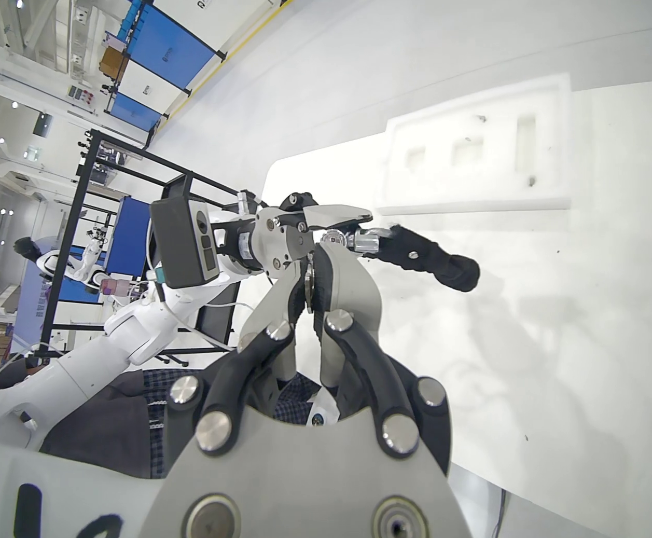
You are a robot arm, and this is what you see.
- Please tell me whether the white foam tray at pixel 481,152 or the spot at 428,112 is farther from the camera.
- The spot at 428,112
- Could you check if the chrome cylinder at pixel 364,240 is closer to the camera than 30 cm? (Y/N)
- Y
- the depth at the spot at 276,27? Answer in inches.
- 93.0 in
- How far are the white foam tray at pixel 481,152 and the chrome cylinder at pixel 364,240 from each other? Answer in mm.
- 367 mm
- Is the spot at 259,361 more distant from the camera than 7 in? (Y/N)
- N
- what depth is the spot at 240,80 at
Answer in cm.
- 260.4 cm
